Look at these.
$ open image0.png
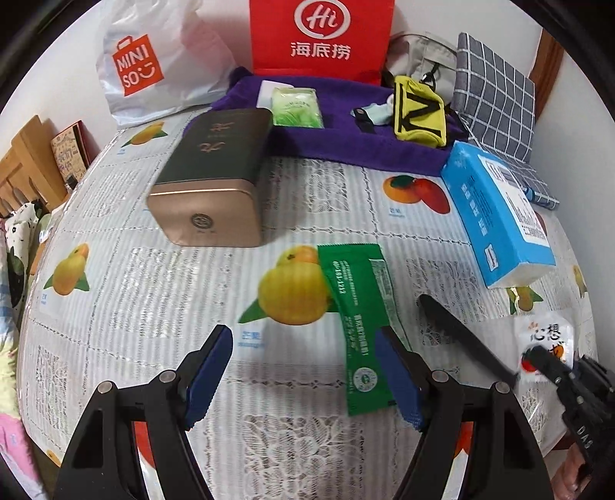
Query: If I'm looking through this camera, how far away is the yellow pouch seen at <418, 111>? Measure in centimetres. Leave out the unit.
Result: 22.7
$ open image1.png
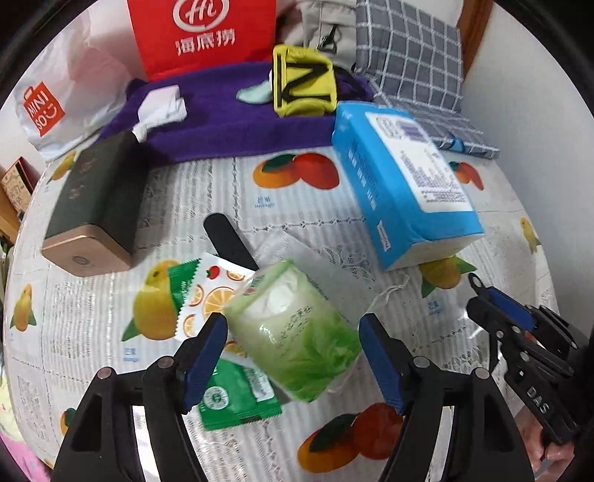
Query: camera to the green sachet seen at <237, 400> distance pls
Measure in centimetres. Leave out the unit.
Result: 12.3
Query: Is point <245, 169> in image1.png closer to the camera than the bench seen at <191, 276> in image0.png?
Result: Nope.
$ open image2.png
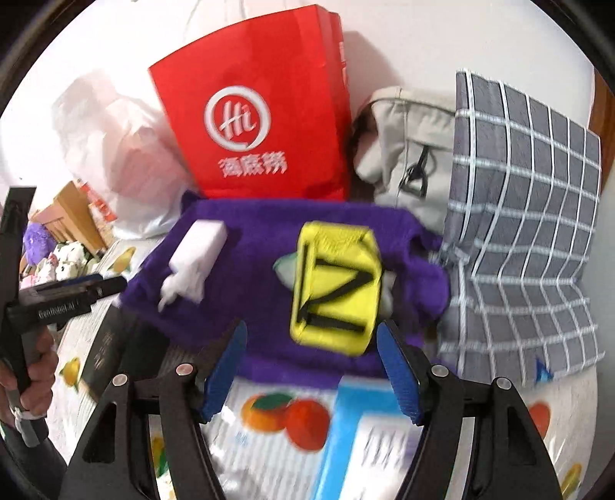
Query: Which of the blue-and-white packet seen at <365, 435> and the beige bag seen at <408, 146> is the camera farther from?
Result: beige bag
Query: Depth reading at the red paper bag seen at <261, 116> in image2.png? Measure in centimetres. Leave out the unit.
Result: 21.8
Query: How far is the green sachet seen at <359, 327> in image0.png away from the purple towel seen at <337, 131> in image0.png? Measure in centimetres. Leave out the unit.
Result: 18.7
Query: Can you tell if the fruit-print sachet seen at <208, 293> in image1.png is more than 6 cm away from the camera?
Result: Yep.
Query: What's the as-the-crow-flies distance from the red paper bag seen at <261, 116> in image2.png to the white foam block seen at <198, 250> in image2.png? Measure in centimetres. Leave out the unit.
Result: 17.6
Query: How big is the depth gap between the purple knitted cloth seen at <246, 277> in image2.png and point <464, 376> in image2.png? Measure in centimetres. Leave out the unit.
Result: 12.7
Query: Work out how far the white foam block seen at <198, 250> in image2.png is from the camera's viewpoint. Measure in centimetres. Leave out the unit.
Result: 26.9
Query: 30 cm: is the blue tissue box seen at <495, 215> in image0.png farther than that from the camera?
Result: Nope.
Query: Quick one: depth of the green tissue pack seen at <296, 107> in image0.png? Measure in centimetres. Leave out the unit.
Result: 22.3
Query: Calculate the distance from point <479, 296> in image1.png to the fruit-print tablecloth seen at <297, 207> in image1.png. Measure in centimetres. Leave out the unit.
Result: 16.7
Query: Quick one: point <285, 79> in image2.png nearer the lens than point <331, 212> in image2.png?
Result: Yep.
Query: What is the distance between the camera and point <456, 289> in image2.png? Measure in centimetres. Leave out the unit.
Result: 19.2
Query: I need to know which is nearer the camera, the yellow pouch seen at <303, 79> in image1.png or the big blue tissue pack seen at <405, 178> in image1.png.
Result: big blue tissue pack
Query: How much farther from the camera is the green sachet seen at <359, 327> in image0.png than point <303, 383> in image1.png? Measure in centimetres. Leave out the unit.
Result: 3.9
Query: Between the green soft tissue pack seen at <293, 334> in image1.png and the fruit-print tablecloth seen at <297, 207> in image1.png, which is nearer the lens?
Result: green soft tissue pack
